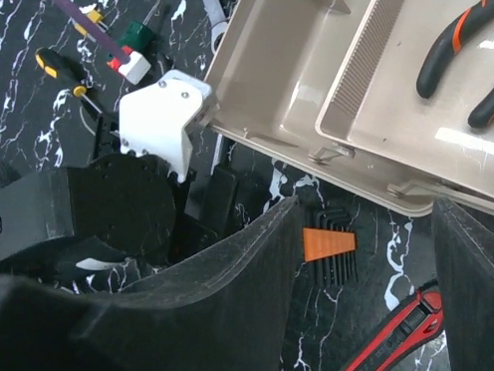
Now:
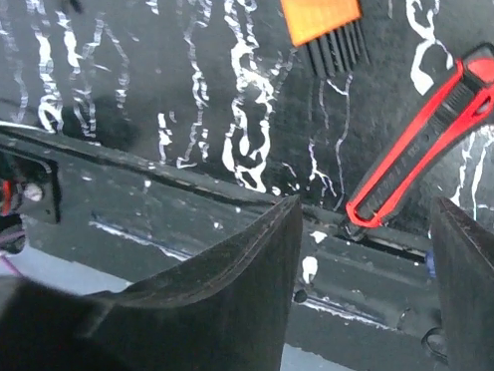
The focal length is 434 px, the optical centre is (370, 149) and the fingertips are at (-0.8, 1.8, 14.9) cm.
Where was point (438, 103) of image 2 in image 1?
[401, 319]
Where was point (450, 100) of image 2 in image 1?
[410, 318]
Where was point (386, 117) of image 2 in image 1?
[363, 324]
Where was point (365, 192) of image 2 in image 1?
out of view
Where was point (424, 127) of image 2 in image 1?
[389, 335]
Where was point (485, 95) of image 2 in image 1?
[434, 318]
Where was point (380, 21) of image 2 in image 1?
[368, 255]
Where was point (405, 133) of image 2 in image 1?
[375, 338]
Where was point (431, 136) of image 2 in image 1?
[394, 343]
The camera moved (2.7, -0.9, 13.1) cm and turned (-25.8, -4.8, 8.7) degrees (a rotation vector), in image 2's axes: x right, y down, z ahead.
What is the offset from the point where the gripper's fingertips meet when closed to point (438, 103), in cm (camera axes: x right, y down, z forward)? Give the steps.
Same point in image 1: (401, 319)
Lens distortion: small
Without the rotation = (401, 319) rotated by (25.8, 4.8, -8.7) degrees = (445, 108)
Shift in x = 445 - 438 = 7 px, too small to triangulate
Depth ≈ 25.8 cm
Right of the camera = (x - centre x) × depth / focal length = (438 - 370) × 25.8 / 434 = 4.0 cm
Down from the camera = (y - centre y) × depth / focal length = (103 - 149) × 25.8 / 434 = -2.7 cm
From the fingertips = (right, down, depth) - fingertips = (4.0, -2.7, 25.8) - (-0.8, 1.8, 14.9) = (4.8, -4.5, 10.9) cm
Between the fingers? no
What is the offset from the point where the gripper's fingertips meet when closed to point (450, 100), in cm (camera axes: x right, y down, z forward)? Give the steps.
Same point in image 1: (410, 318)
Lens distortion: small
Without the rotation = (410, 318) rotated by (25.8, 4.8, -8.7) degrees = (453, 106)
Shift in y = 106 - 100 = 6 px, too small to triangulate
Depth ≈ 25.3 cm
Right of the camera = (x - centre x) × depth / focal length = (450 - 370) × 25.3 / 434 = 4.7 cm
Down from the camera = (y - centre y) × depth / focal length = (100 - 149) × 25.3 / 434 = -2.9 cm
From the fingertips = (right, down, depth) - fingertips = (4.7, -2.9, 25.3) - (-0.8, 1.8, 14.9) = (5.5, -4.7, 10.4) cm
Between the fingers? no
